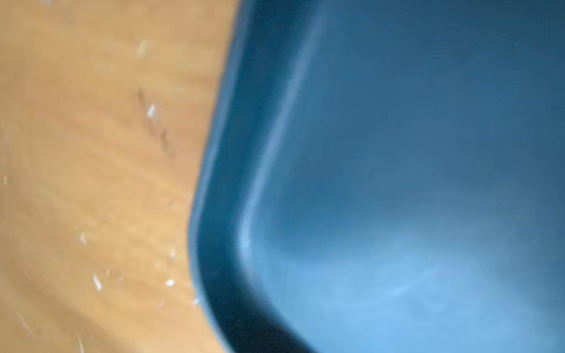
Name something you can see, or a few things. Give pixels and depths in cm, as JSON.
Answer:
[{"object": "blue tray", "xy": [564, 119], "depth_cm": 6.0}]

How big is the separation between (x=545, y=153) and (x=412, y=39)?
0.081ft

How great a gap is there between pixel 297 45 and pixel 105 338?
170mm

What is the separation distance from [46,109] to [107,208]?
36 mm

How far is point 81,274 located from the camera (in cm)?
17.5

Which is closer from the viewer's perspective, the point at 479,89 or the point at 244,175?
the point at 479,89

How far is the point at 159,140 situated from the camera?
4.44 inches

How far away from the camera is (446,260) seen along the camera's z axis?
7.7 centimetres

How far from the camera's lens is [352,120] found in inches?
3.08

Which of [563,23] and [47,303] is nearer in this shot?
[563,23]

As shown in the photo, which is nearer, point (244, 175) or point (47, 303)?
point (244, 175)

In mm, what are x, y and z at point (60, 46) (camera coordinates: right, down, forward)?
(-64, -34, 123)

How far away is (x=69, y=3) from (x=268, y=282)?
86 millimetres

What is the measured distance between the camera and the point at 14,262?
0.220 m

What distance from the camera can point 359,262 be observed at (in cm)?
8.8

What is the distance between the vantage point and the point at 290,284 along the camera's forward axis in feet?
0.333

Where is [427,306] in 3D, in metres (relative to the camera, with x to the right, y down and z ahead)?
(0.029, 0.024, 0.082)

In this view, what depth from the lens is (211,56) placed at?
93 millimetres
